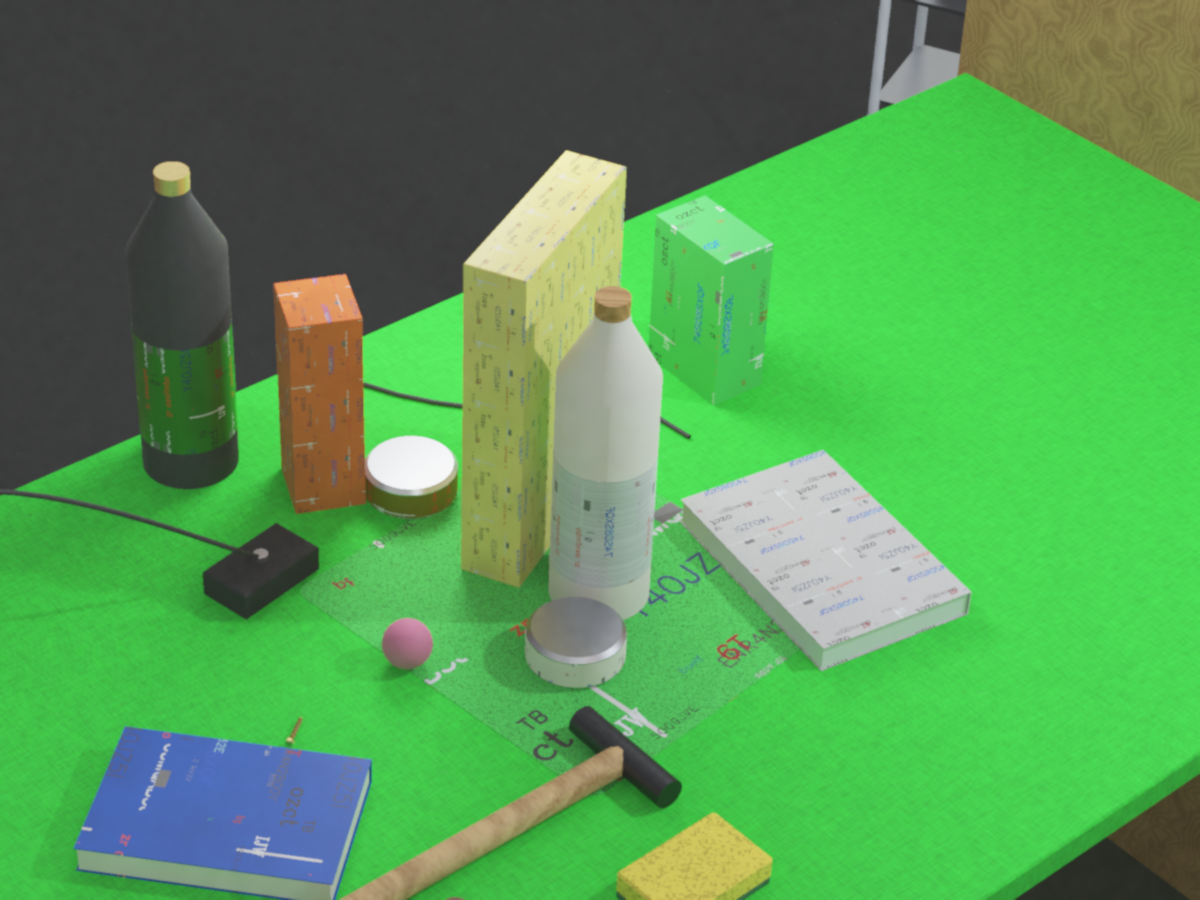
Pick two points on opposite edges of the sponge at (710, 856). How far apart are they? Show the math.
Actual span: about 9.7 cm
Edge pixels: (643, 856), (769, 856)
Span in pixels = 769 - 643 = 126 px
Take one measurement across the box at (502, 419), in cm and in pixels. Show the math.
Actual span: about 37.6 cm
Edge pixels: (462, 568), (574, 153)
Span in pixels = sqrt((574 - 462)^2 + (568 - 153)^2) = 430 px
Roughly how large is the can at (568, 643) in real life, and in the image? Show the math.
Actual span: about 8.4 cm
Edge pixels: (525, 643), (625, 643)
Span in pixels = 625 - 525 = 100 px
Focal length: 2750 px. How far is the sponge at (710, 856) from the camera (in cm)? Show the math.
Distance = focal length * actual span / span in pixels = 2750 * 9.7 / 126 = 211.7 cm
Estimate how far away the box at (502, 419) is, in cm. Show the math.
Distance = focal length * actual span / span in pixels = 2750 * 37.6 / 430 = 240.5 cm
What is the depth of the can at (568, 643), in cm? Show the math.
Distance = focal length * actual span / span in pixels = 2750 * 8.4 / 100 = 231.0 cm
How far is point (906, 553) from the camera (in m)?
2.422
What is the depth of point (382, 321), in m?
4.316
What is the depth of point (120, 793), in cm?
215.5
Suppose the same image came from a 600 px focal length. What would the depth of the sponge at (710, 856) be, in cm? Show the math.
Distance = focal length * actual span / span in pixels = 600 * 9.7 / 126 = 46.2 cm
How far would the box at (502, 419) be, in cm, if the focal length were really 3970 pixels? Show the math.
Distance = focal length * actual span / span in pixels = 3970 * 37.6 / 430 = 347.1 cm
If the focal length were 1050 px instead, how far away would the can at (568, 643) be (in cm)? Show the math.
Distance = focal length * actual span / span in pixels = 1050 * 8.4 / 100 = 88.2 cm
